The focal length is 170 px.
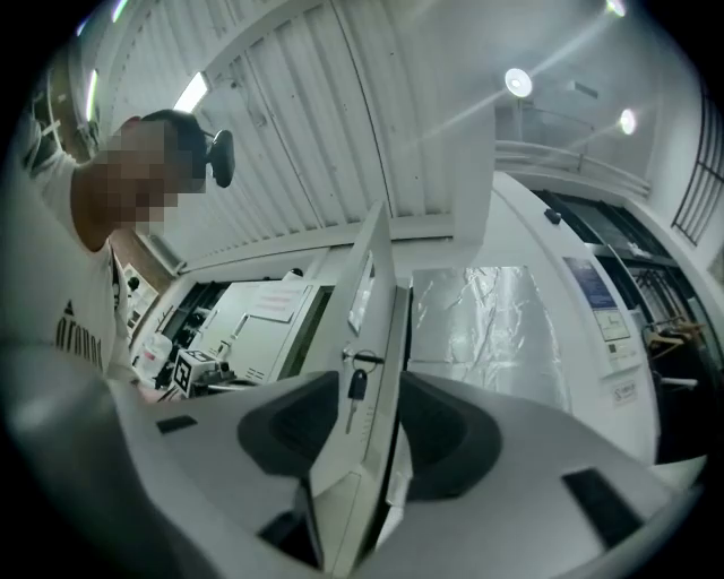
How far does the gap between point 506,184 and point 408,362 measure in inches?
102.94

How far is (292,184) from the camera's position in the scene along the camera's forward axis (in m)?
1.34

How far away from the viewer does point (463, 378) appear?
31.5 cm

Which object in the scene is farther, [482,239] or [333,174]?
[333,174]

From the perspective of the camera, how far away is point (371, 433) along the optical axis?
0.26 metres

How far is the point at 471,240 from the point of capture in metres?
1.14

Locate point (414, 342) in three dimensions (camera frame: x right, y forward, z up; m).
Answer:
(0.111, 0.394, -0.129)

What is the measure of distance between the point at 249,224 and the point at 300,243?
835mm

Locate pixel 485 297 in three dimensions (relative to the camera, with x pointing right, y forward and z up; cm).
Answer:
(33.9, 43.9, -2.8)

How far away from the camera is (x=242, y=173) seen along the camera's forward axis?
1.27 meters

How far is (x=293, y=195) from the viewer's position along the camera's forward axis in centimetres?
142.1

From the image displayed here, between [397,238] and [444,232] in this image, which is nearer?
[444,232]

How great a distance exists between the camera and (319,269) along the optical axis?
1.41m

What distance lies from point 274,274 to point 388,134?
1869mm

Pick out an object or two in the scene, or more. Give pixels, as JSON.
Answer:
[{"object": "key", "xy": [353, 388]}]

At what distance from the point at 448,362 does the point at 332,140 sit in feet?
4.90

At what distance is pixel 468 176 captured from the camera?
822mm

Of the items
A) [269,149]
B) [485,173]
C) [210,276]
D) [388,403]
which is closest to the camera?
[388,403]
